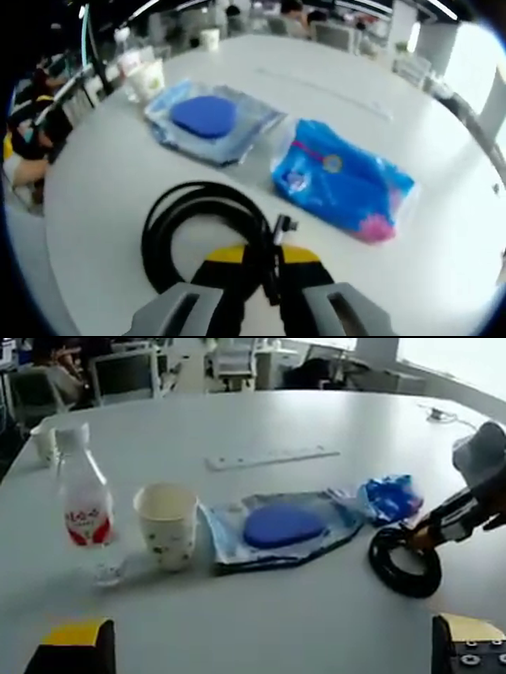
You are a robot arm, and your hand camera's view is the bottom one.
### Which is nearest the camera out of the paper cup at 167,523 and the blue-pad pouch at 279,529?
The paper cup

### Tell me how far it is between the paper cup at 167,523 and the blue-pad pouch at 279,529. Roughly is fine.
16 centimeters

